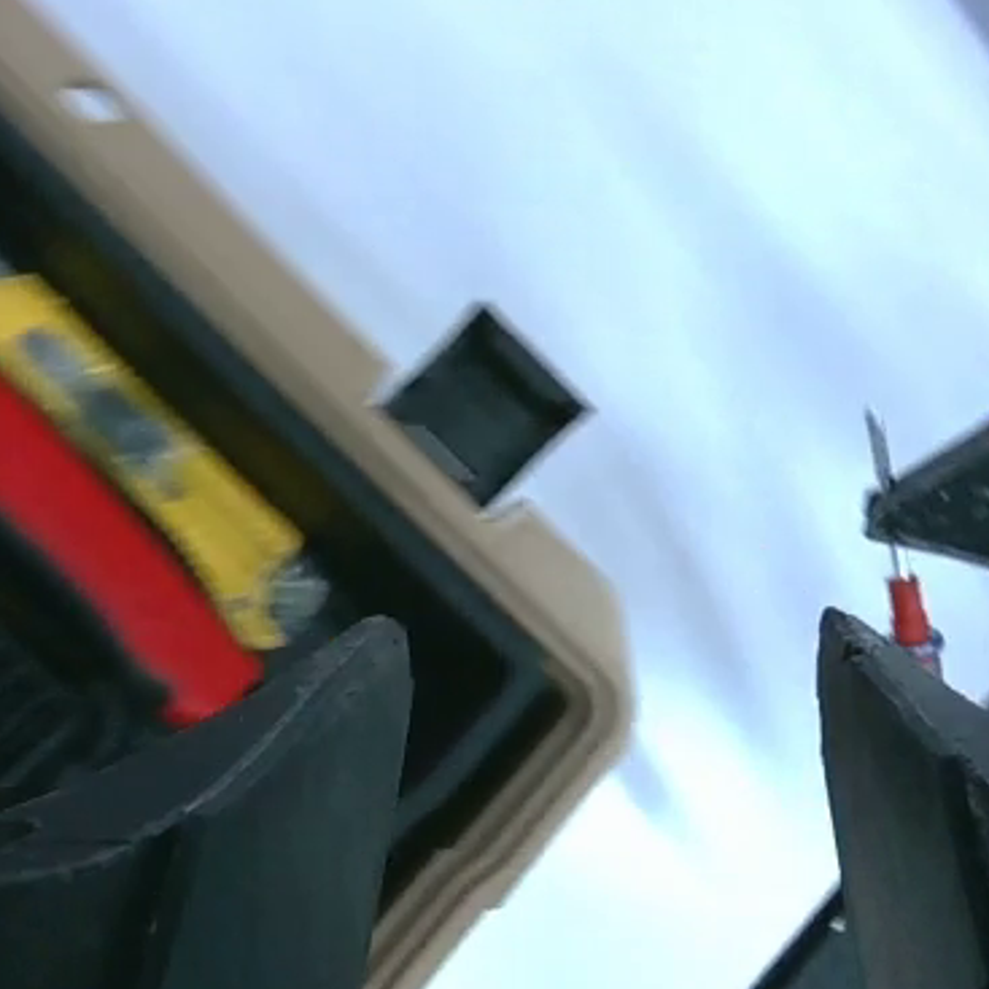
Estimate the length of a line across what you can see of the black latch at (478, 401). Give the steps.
Physical size ~ 4.6 cm
Opposite edges: (433, 356), (534, 457)
Size in the image = sqrt((534 - 433)**2 + (457 - 356)**2) = 143 px
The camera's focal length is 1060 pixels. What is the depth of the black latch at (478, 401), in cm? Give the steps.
Distance from the camera = focal length * physical size / size in the image = 1060 * 4.6 / 143 = 34.1 cm
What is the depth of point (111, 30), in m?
0.46
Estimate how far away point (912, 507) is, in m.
0.34
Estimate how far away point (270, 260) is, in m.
0.29
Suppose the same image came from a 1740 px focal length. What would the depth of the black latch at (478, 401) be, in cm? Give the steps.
Distance from the camera = focal length * physical size / size in the image = 1740 * 4.6 / 143 = 56.0 cm
